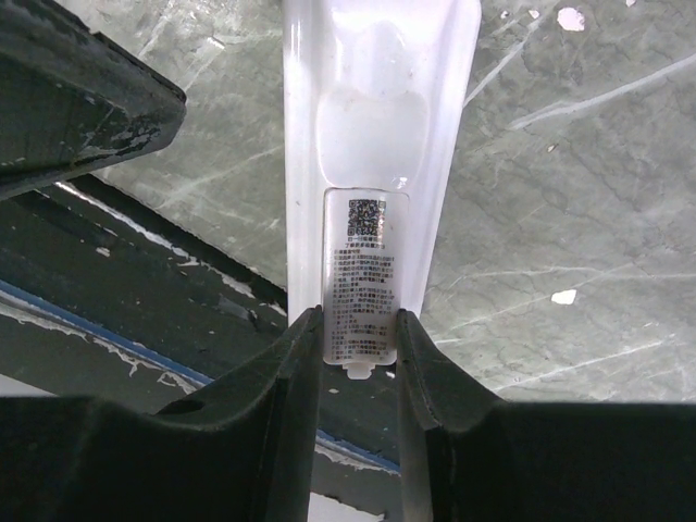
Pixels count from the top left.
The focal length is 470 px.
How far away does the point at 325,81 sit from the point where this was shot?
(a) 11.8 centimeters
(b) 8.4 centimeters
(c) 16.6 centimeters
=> a
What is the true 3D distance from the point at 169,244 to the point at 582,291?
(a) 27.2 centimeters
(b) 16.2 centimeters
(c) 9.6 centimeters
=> b
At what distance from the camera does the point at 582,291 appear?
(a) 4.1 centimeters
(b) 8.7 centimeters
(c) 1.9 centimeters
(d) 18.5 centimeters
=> d
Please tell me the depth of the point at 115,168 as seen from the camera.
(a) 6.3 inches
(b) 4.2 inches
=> a
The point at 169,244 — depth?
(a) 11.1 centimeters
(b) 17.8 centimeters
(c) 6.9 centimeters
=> b
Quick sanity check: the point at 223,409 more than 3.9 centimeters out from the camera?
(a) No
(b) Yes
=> b
